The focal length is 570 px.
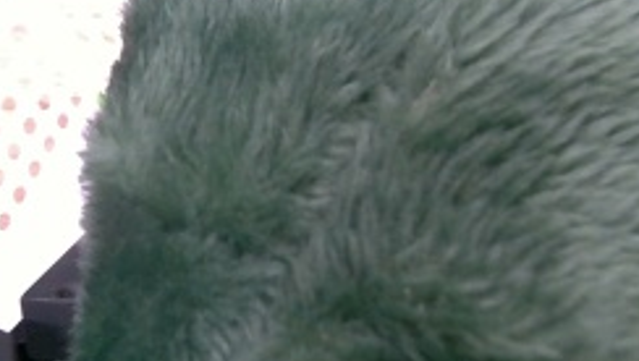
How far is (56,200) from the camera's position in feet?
0.95

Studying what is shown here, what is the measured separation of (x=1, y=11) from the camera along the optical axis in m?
0.25

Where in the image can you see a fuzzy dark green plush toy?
(470, 205)

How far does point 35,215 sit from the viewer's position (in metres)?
0.28

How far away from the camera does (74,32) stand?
0.910 ft

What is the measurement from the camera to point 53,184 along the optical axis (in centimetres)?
28.9

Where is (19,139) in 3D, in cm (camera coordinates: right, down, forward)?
(-13.9, -1.9, 26.9)

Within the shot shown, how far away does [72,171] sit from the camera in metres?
0.30

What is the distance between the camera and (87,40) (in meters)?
0.28

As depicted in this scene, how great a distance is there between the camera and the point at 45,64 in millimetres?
277
